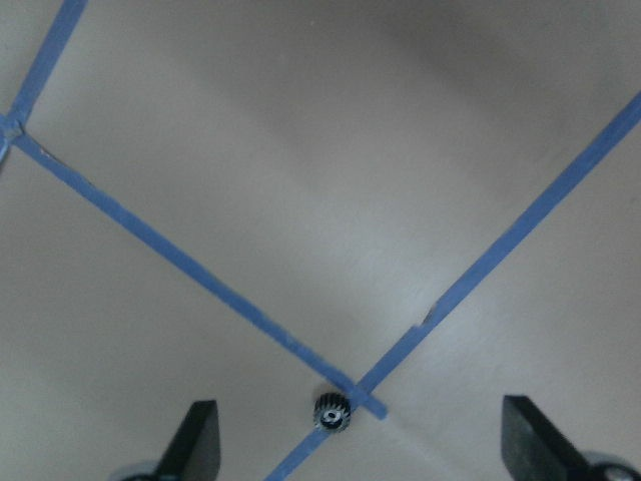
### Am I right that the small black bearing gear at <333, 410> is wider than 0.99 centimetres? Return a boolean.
true

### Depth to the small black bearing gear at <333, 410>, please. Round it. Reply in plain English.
The z-distance from the camera to the small black bearing gear at <333, 410> is 0.28 metres.

